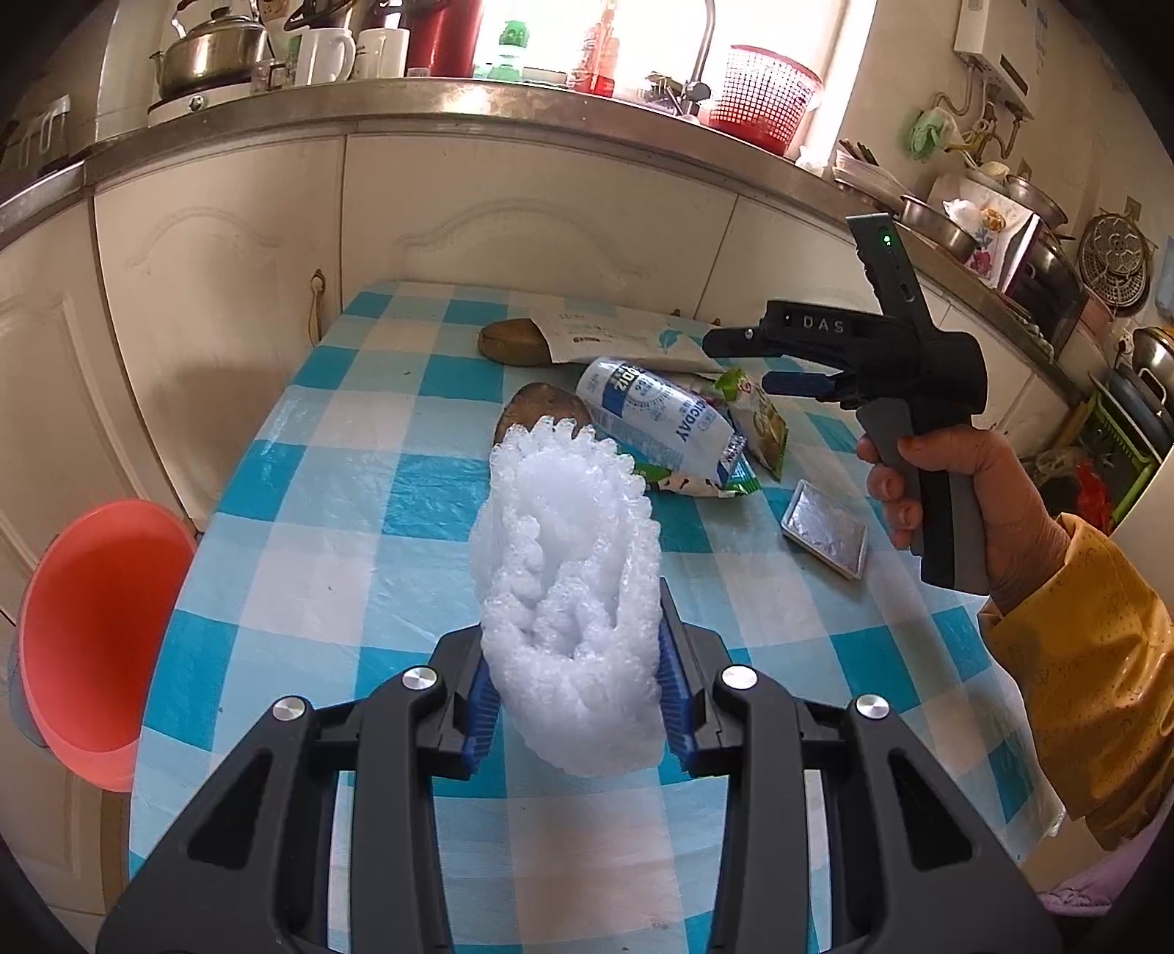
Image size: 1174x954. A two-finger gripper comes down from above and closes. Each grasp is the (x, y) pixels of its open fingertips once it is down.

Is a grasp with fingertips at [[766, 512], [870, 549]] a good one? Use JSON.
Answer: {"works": true}

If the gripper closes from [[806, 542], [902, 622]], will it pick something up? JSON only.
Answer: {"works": false, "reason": "finger_hits_object"}

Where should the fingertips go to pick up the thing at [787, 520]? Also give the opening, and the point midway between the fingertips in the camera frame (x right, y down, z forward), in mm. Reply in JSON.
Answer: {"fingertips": [[773, 498], [872, 567]], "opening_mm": 84, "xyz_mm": [158, 35, 259]}

